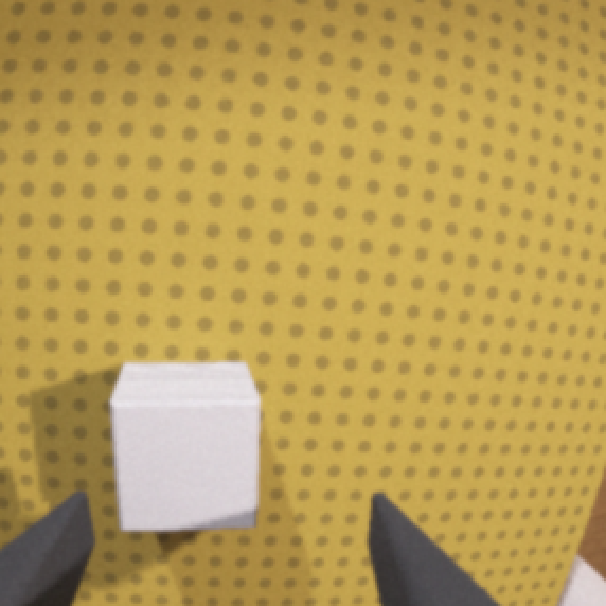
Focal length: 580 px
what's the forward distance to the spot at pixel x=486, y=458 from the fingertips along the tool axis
2.1 inches

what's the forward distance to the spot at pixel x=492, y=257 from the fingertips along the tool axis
2.2 inches

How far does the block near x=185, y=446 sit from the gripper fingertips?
0.9 inches

